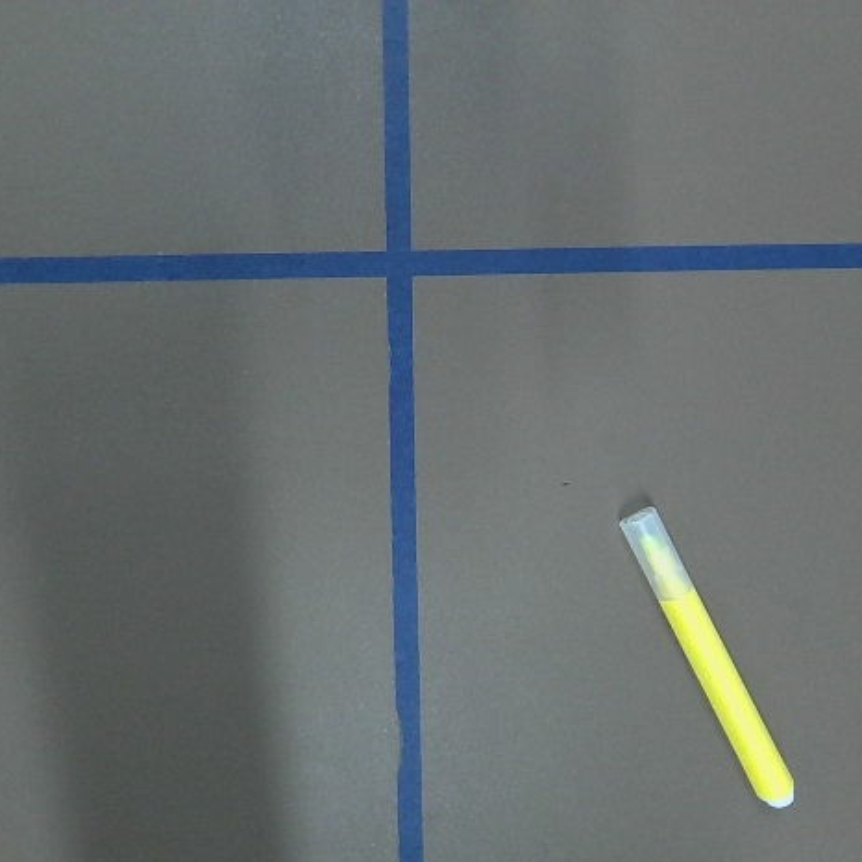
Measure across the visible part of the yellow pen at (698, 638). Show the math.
True size ≈ 13.7 cm
Opposite edges: (635, 513), (784, 807)
Apparent size = sqrt((784 - 635)^2 + (807 - 513)^2) = 330 px
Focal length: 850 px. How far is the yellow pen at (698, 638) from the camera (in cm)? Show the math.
Depth = focal length * true size / apparent size = 850 * 13.7 / 330 = 35.3 cm
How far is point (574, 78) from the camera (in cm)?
33.6
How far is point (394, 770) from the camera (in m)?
0.35
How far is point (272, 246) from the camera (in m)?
0.34
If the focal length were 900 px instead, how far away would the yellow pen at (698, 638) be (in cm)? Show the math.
Depth = focal length * true size / apparent size = 900 * 13.7 / 330 = 37.4 cm
